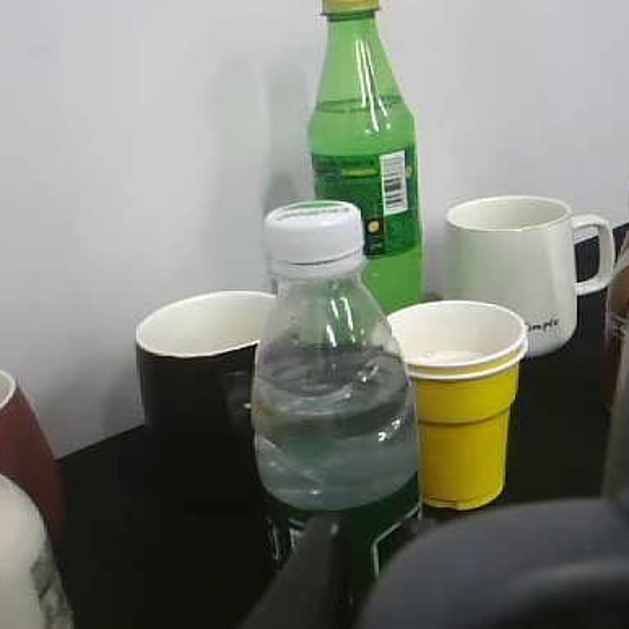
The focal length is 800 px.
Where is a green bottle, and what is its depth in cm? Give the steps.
Position in the image: (361, 125)
Endpoints: (312, 160), (414, 152)
Span in pixels = √((414 − 312)² + (160 − 152)²) = 102 px
Real span ≈ 5.6 cm
Depth = focal length × real span ÷ span in pixels = 800 × 5.6 ÷ 102 = 43.9 cm
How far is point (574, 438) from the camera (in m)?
0.426
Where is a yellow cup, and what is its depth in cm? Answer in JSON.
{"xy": [455, 366], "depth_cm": 34.5}
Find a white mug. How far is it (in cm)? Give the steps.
Position in the image: (512, 260)
Endpoints: (452, 209), (578, 295)
Span in pixels = √((578 − 452)² + (295 − 209)²) = 153 px
Real span ≈ 10.2 cm
Depth = focal length × real span ÷ span in pixels = 800 × 10.2 ÷ 153 = 53.3 cm
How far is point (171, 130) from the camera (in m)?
0.450
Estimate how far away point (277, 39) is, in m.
0.476
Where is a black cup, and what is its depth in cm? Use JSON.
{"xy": [210, 467], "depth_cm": 38.0}
